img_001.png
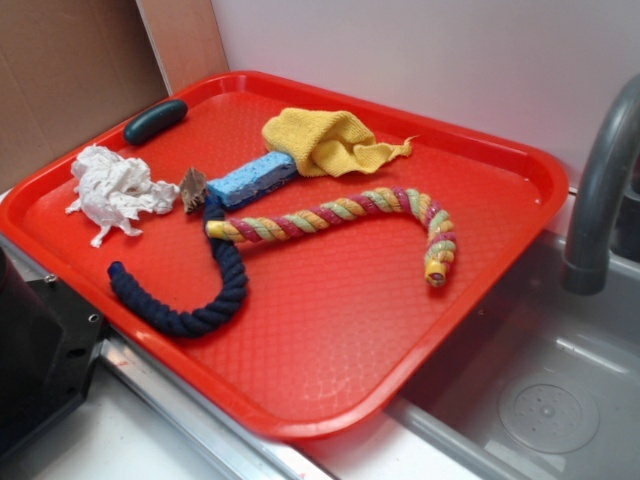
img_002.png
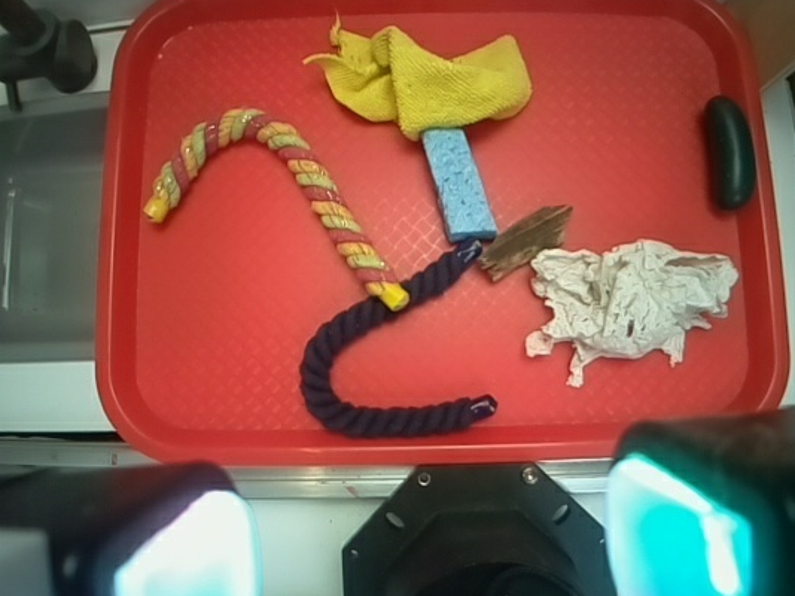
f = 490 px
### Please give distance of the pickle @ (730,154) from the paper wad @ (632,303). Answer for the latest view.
11.7cm.

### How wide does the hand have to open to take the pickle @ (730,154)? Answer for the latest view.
2.6cm.

